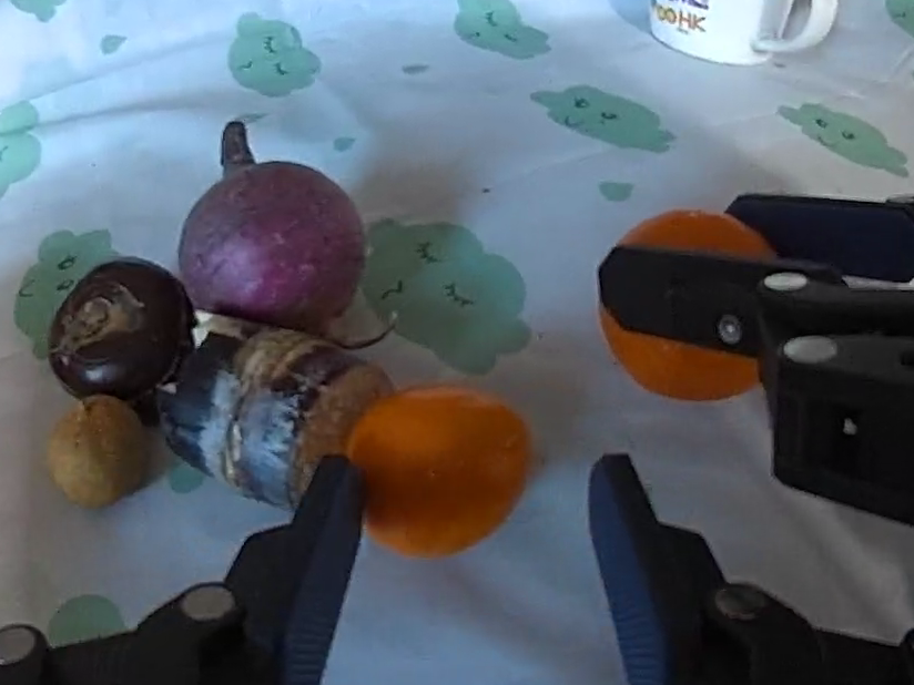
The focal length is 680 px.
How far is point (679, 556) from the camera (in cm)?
8.6
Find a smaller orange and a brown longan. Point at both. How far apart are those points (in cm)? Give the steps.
Smaller orange: pixel (440, 471), depth: about 12.4 cm
Brown longan: pixel (102, 451), depth: about 13.7 cm
Difference in the image plane: about 7.9 cm
Depth difference = 13.7 - 12.4 = 1.3 cm
Total distance = sqrt(difference in the image plane^2 + depth difference^2) = sqrt(7.9^2 + 1.3^2) = 8.0 cm
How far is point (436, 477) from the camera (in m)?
0.124
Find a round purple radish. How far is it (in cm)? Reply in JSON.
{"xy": [272, 246], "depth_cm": 15.6}
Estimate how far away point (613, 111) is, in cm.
27.9
